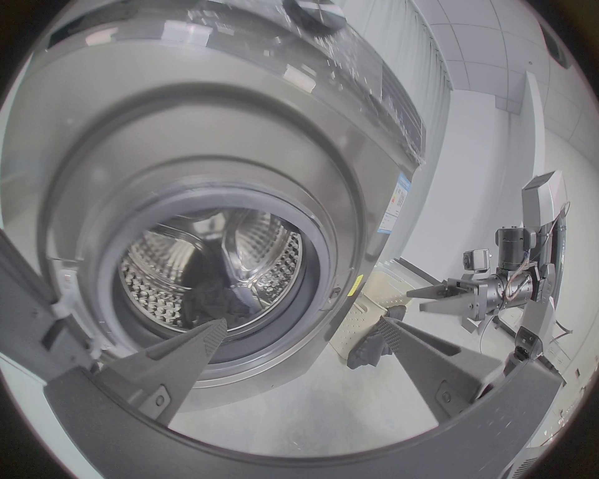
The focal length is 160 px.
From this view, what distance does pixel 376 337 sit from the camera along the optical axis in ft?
1.557

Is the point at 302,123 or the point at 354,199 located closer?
the point at 302,123

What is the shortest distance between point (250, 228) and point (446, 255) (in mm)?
2459

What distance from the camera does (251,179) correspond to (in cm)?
13.3

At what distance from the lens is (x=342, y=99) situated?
0.122m

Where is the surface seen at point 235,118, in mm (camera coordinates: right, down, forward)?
(-48, -91, 100)

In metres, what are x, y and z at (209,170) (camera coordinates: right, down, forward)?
(-0.071, -0.054, 0.112)

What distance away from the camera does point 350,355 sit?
21.34 inches

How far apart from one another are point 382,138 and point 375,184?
0.206 feet

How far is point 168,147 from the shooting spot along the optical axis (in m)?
0.087

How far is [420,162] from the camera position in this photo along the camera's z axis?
23.9cm

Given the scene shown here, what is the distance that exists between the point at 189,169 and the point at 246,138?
1.99 inches

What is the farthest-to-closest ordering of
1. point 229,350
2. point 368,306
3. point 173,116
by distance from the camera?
point 368,306 > point 229,350 > point 173,116

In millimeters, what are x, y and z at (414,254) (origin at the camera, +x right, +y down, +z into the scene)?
(1678, 215, 2051)

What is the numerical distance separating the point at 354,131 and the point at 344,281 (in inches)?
9.86

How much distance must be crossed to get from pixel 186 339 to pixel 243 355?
276 mm

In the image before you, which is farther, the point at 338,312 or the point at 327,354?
the point at 327,354

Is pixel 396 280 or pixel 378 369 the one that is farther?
pixel 396 280

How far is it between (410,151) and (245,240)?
0.468m

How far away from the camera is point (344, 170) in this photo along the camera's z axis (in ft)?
0.568

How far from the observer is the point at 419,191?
161.0cm

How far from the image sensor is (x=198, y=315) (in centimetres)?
32.4

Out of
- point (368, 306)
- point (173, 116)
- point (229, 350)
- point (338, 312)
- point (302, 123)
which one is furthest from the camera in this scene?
point (368, 306)
